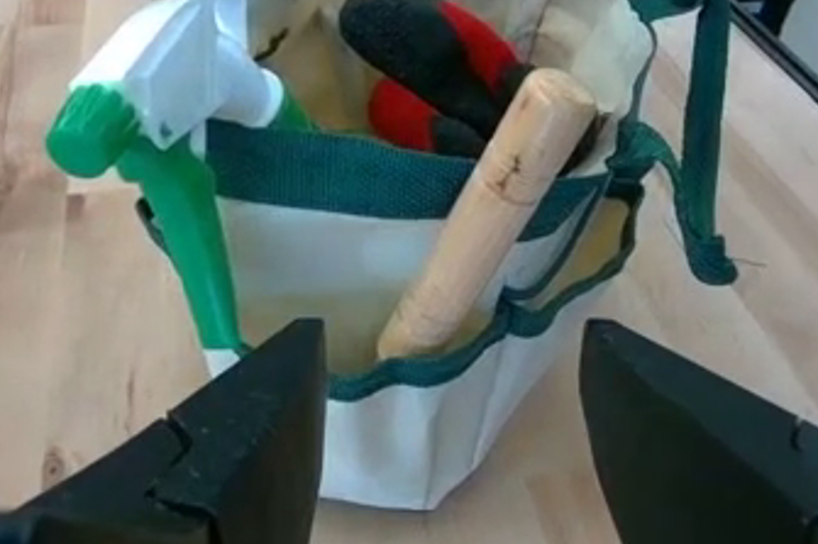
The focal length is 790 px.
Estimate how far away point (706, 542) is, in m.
0.073
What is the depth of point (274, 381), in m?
0.084
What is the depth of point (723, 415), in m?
0.076
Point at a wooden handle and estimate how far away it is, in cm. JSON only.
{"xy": [489, 208], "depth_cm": 18.2}
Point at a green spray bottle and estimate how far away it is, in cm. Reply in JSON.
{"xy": [172, 110], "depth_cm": 16.8}
